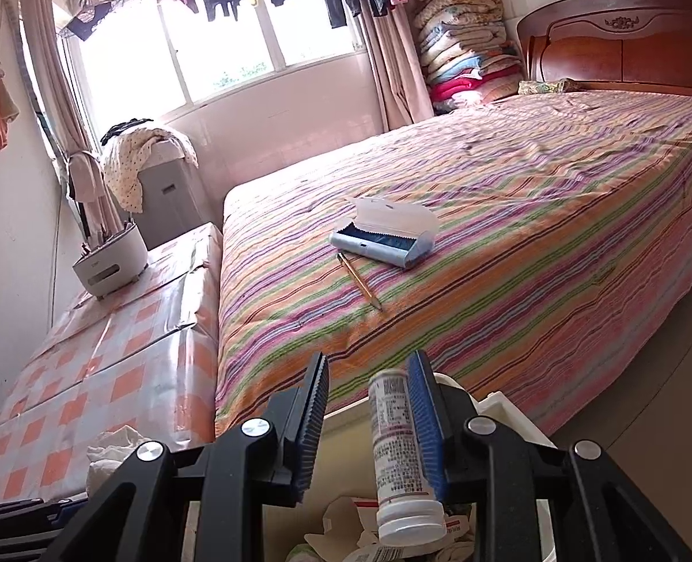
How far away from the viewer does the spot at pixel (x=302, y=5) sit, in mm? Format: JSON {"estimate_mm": 2230}
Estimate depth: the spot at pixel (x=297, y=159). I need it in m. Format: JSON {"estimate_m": 2.703}
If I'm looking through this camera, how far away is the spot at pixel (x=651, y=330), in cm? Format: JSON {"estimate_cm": 53.0}
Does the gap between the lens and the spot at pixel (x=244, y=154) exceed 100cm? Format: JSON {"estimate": true}
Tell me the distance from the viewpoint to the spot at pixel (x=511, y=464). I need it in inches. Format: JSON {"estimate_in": 2.5}
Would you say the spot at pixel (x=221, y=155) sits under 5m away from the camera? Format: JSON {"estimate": true}
